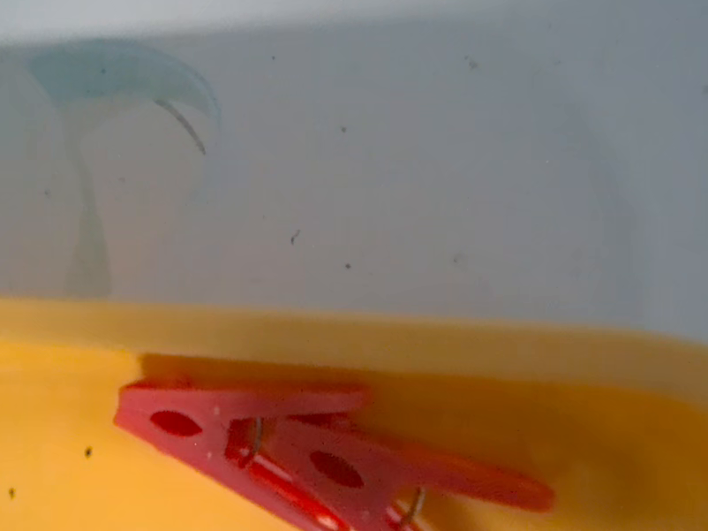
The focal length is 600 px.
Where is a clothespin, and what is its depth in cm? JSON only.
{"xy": [274, 442], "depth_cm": 12.9}
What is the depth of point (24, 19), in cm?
16.4
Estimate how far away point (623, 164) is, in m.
0.127
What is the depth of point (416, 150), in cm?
13.7
